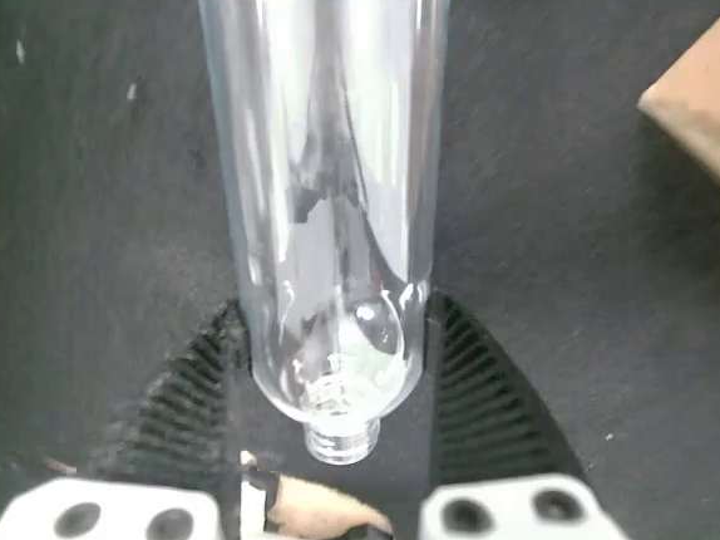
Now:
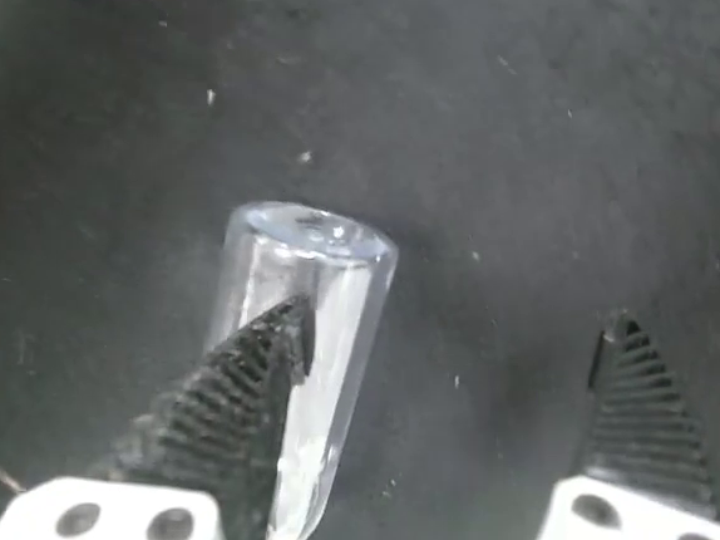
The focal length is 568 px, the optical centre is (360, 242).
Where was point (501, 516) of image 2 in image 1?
[432, 407]
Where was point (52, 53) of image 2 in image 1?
out of view
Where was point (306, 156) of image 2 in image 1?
[131, 92]
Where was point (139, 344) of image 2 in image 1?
[50, 303]
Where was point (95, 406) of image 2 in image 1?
[35, 363]
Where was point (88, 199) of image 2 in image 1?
out of view
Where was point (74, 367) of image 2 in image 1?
[3, 332]
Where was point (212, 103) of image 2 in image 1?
[24, 59]
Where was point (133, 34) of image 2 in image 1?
out of view
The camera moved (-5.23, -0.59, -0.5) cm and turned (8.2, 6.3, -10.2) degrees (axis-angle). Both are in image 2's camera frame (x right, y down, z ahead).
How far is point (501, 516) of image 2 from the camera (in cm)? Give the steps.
In image 1: (432, 407)
Lens distortion: small
With the camera's turn undone = (432, 407) rotated by (-8.2, -6.3, 10.2) degrees = (332, 503)
Disparity in x = 332 - 501 = -169 px
Pixels from centre = 332 - 360 = -28 px
Depth = (focal length * move right - pixels from centre * move ahead) / disparity = (568 * (-5.23) - (-28) * (-0.5)) / (-169) = (-2970.64 - 14) / (-169) = -2984.64 / (-169) = 17.7 cm
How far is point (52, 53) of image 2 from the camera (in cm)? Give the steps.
In image 1: out of view, so can't triangulate
Depth by eye ~ 13.7 cm
